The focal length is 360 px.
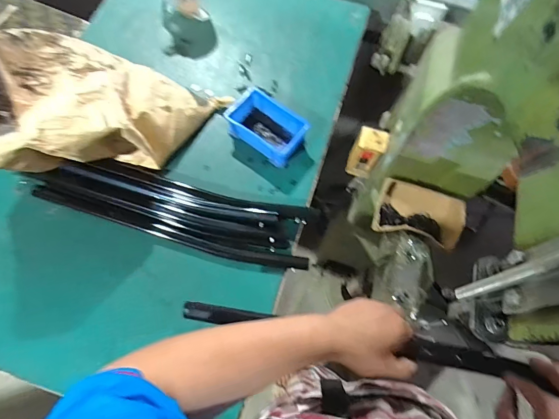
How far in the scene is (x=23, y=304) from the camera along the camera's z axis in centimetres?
59.0

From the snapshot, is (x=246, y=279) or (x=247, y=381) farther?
(x=246, y=279)

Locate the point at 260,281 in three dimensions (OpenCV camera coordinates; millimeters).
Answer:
(-34, 130, 641)

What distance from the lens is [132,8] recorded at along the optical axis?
0.87 m

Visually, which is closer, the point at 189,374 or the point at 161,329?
the point at 189,374

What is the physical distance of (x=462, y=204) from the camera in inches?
23.06

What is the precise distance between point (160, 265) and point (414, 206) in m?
0.48

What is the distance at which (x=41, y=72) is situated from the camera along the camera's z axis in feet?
1.84

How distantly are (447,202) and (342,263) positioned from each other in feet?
2.41

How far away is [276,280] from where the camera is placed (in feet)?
2.10

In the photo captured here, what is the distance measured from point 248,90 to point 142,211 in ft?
1.09

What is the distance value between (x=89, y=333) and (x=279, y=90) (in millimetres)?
604

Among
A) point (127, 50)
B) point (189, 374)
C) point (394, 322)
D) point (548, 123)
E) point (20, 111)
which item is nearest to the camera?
point (548, 123)

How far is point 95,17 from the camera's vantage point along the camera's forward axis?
0.86 metres

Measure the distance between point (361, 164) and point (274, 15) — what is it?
1.579 ft

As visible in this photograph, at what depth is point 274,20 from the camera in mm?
905

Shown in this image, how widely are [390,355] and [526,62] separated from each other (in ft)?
1.02

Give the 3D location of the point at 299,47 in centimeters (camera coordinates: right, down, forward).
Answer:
(4.8, -38.0, 83.8)

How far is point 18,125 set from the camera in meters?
0.51

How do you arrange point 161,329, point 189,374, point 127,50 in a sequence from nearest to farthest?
point 189,374
point 161,329
point 127,50

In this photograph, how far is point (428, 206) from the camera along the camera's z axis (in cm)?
65.1

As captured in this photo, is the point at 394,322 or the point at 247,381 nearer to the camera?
the point at 247,381

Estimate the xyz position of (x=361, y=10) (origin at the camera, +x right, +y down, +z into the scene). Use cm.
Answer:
(20.8, -50.3, 90.6)
